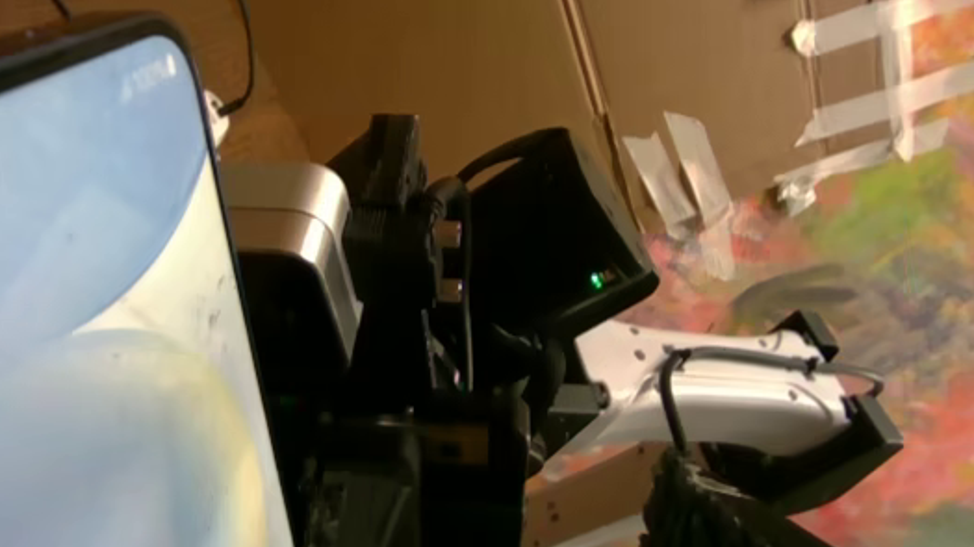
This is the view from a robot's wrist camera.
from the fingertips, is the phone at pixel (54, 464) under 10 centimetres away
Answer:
yes
